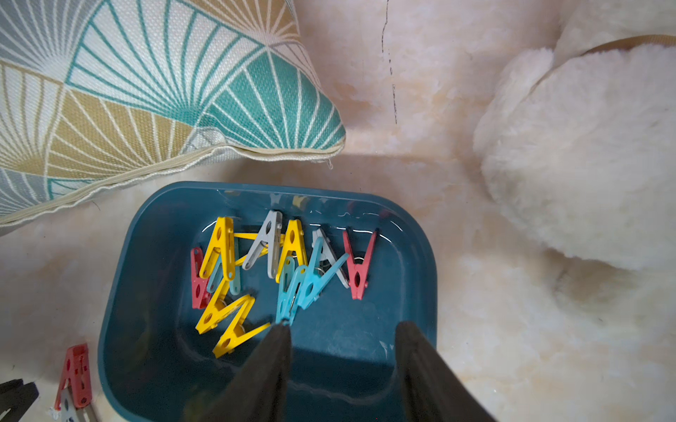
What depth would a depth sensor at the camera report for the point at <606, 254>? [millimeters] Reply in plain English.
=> 125 mm, roughly.
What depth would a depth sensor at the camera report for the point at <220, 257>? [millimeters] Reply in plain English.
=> 233 mm, roughly.
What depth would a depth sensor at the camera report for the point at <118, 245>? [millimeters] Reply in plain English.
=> 280 mm, roughly.
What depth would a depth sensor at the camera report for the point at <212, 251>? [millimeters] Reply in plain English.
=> 228 mm, roughly.
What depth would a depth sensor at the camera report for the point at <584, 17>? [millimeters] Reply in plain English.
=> 147 mm, roughly.
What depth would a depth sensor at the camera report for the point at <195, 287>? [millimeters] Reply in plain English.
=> 234 mm, roughly.
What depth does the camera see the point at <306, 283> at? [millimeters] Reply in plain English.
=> It's 203 mm away.
